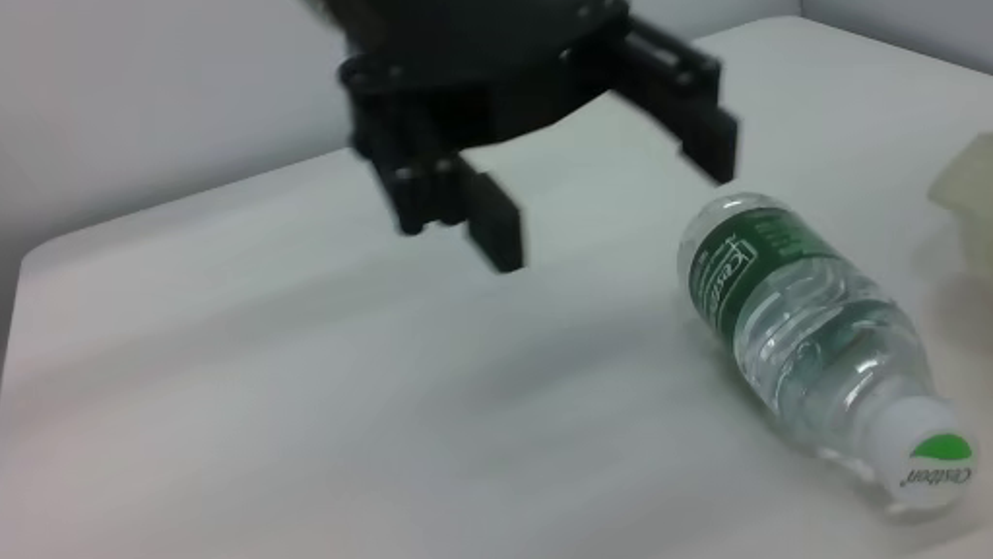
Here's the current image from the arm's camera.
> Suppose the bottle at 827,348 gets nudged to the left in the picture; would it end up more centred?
Yes
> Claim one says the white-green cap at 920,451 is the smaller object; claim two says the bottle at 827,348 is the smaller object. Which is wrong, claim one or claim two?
Claim two
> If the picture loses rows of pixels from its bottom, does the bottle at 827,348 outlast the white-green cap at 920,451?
Yes
